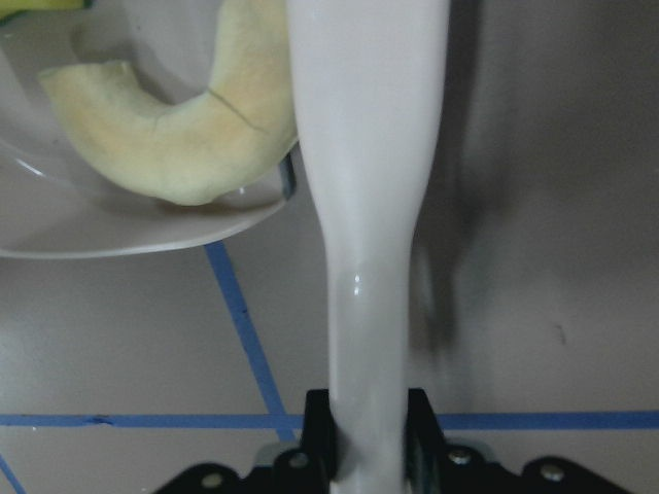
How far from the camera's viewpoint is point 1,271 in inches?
9.96

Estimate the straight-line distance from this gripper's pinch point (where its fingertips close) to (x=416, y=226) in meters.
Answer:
0.073

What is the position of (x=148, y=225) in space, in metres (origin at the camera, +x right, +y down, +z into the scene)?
(-0.072, -0.007, 0.182)

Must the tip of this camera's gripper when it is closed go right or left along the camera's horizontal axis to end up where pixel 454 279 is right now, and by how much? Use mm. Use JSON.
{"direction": "right", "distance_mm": 36}

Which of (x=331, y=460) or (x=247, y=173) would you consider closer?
(x=331, y=460)

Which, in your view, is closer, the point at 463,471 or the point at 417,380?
the point at 463,471

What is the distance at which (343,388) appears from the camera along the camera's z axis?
0.134 metres

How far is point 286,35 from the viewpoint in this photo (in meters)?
0.148

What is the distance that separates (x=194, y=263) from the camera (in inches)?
8.60

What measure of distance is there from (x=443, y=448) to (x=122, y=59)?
0.175 m

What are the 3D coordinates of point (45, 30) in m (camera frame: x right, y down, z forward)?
(-0.114, -0.084, 0.186)

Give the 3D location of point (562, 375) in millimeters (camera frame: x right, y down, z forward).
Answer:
(93, 54, 194)

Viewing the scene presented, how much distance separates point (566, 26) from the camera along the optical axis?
0.144m

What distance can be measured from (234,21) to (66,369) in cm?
22.5

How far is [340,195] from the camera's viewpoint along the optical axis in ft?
0.411

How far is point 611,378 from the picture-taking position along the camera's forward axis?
18.9cm

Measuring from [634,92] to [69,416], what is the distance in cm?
33.2

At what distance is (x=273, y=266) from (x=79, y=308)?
117 mm

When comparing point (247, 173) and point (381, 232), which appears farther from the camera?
point (247, 173)

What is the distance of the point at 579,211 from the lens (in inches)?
6.53

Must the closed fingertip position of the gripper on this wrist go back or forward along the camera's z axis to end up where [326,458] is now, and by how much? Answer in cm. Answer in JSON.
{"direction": "back", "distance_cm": 3.4}

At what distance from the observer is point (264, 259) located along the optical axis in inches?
8.18

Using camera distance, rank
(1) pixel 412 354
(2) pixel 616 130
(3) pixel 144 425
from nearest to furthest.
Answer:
(2) pixel 616 130 < (1) pixel 412 354 < (3) pixel 144 425

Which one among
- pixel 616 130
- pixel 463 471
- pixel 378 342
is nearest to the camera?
pixel 463 471

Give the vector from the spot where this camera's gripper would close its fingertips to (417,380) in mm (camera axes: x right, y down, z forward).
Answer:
(26, 1, 53)

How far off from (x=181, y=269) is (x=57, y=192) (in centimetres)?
6.1

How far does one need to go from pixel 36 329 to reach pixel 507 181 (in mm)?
258
